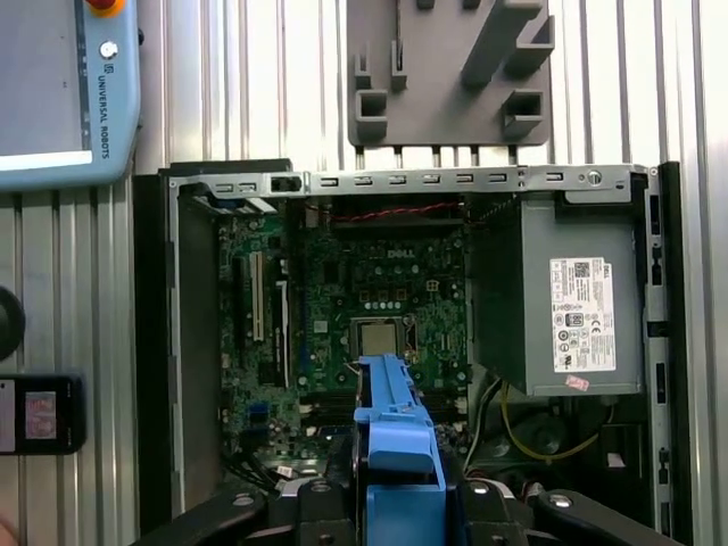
**delta depth pixel 474,67 vs pixel 551,522?**
approx. 325mm

**Give me the direct distance from pixel 281,504 to pixel 474,67.**
approx. 428mm

**How much further from the lens than pixel 281,504 is pixel 485,373?**
approx. 349mm

**Guess how far pixel 271,432 is from the lens.**
approx. 432mm

